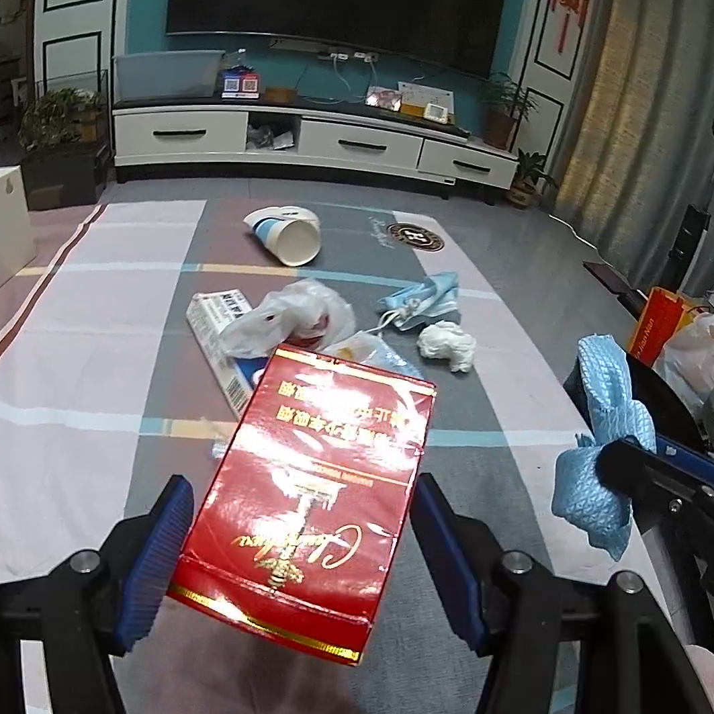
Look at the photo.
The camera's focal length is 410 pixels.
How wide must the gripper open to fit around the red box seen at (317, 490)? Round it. 5 centimeters.
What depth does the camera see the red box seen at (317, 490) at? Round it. 11 centimeters.
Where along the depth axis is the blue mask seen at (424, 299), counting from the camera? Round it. 36 centimeters.
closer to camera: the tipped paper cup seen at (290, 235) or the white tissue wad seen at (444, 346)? The white tissue wad.
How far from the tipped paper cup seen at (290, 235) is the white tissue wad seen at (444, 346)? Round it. 20 centimeters.
